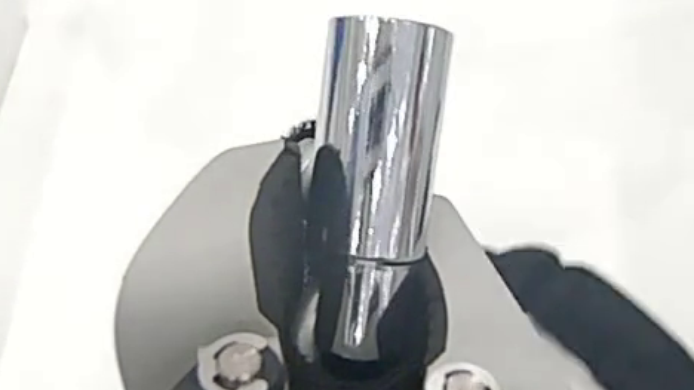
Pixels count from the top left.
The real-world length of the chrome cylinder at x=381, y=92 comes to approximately 0.051 m.
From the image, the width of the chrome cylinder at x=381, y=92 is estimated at 0.018 m.
